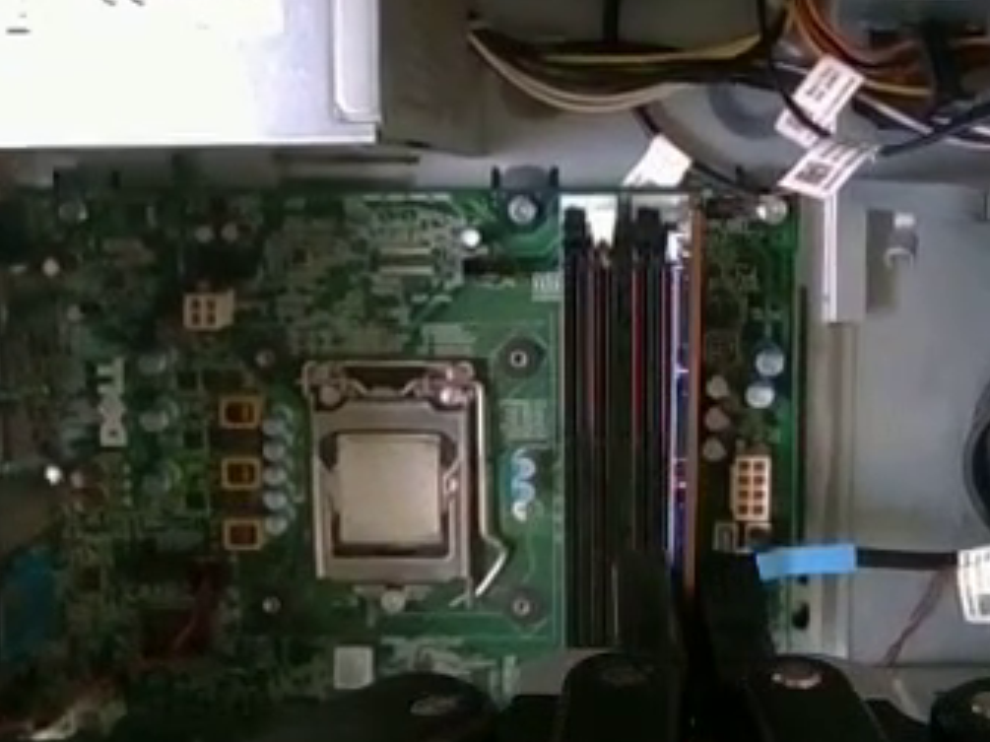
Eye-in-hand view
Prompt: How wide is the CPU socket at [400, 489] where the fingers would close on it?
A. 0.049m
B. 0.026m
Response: A

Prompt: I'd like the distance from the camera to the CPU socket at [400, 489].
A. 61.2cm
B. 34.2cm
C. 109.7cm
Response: B

